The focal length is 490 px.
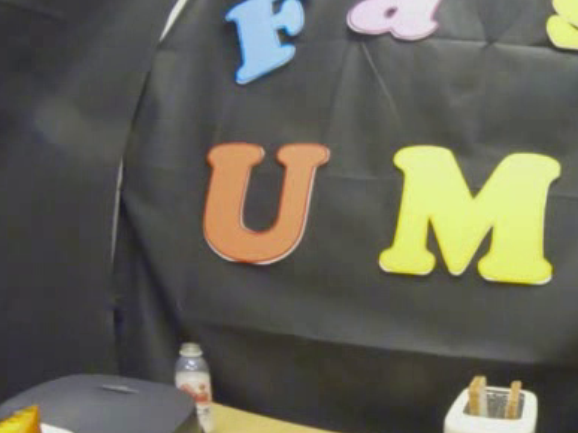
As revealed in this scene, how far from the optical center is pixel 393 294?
930 mm

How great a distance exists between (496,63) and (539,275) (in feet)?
1.73

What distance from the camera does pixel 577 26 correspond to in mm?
841

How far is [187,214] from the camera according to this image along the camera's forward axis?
114.7 cm

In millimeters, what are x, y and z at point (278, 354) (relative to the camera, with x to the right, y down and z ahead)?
(-37, 327, 1008)

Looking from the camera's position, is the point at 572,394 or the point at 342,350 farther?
the point at 342,350

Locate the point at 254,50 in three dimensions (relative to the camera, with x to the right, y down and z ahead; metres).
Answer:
(-0.132, -0.469, 1.167)

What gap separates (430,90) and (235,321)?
70.3cm

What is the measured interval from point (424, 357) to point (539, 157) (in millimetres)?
516

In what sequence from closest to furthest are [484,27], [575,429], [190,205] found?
1. [575,429]
2. [484,27]
3. [190,205]

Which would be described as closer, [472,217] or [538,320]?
[538,320]

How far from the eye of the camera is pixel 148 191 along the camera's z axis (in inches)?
46.59

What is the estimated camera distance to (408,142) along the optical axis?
3.199 feet

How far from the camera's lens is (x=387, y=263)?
947mm

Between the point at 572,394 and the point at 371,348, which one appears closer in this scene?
the point at 572,394

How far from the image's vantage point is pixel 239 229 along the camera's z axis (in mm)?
1089

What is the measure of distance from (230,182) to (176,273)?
0.27m

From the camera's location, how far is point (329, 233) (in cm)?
100.7

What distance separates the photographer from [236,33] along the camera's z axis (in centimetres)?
121.2

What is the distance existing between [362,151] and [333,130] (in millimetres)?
90

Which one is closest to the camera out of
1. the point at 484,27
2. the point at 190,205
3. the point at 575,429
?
the point at 575,429

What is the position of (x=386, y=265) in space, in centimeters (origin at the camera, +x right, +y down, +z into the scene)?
(19.8, 11.2, 94.8)

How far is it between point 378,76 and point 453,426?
0.82 metres
